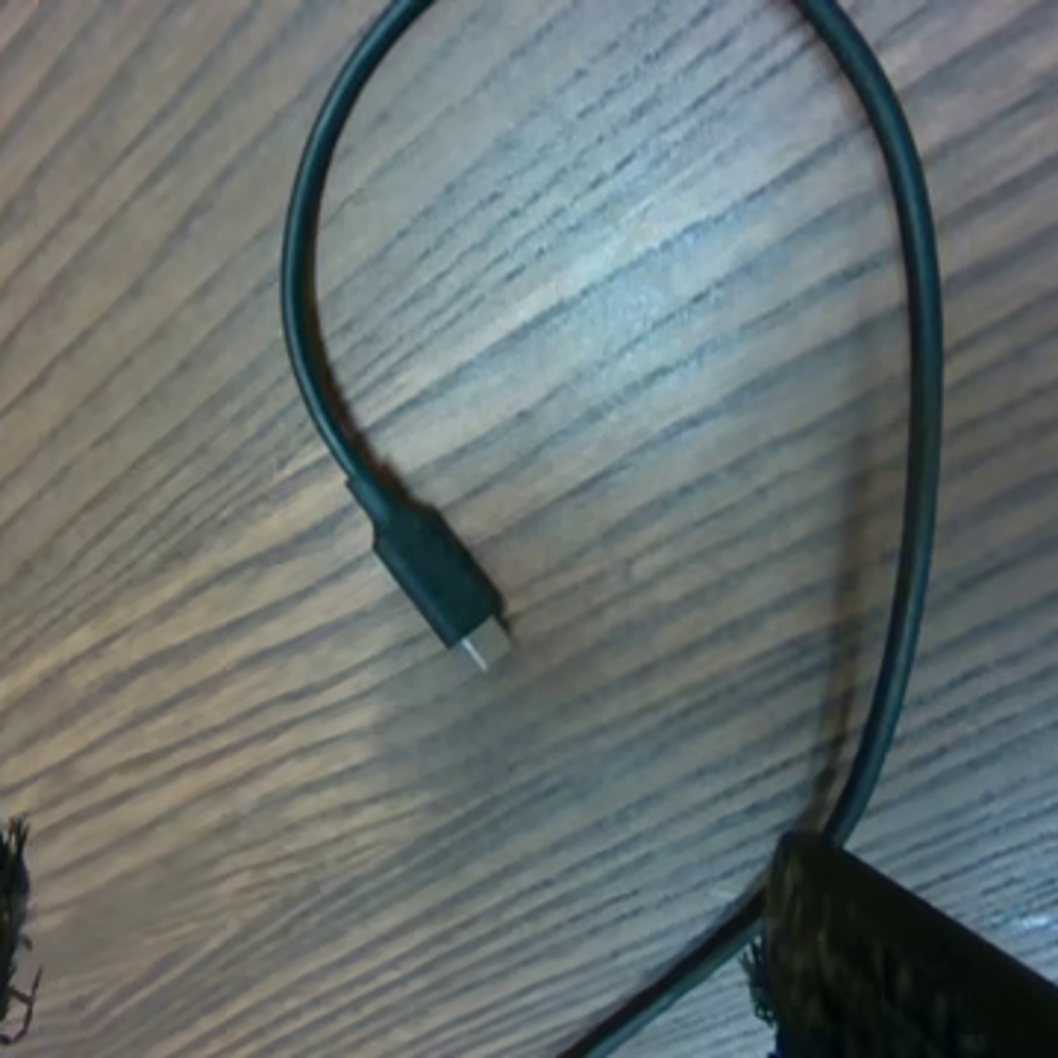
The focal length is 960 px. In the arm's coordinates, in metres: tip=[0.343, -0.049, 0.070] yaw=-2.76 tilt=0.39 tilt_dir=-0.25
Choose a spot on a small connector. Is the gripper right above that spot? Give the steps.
Small connector: pixel (445, 583)
Spot straight below the gripper: (550, 637)
Gap right in the picture ≈ -0.019 m
Gap up in the picture ≈ 0.009 m
Picture right, in the arm's axes = (cos(yaw), sin(yaw)) = (cos(-2.76), sin(-2.76)) = (-0.928, -0.372)
Picture up, in the arm's axes = (-sin(yaw), cos(yaw)) = (0.372, -0.928)
Move = gap right · picture right + gap up · picture up = -0.019 · (-0.928, -0.372) + 0.009 · (0.372, -0.928) = (0.021, -0.001) m
New position = tip + move = (0.343, -0.049) + (0.021, -0.001) = (0.364, -0.050) m
Distance to move = √(0.021² + (-0.001)²) = 0.021 m
Lined up (within 0.02 m)? 0.021 ≥ 0.02, so no
